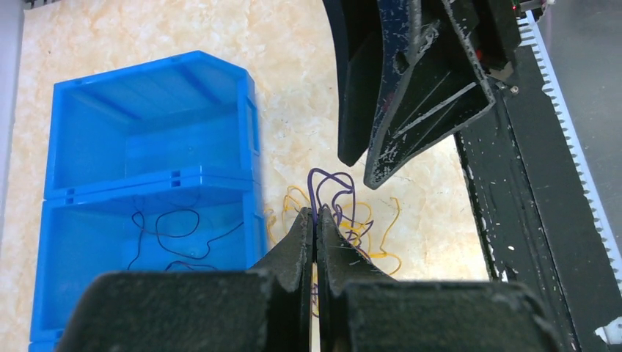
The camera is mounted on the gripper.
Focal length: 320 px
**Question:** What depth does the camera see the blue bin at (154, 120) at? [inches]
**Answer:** 19.3in or so.

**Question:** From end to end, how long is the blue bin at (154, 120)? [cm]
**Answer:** Around 25.2cm, longest side.

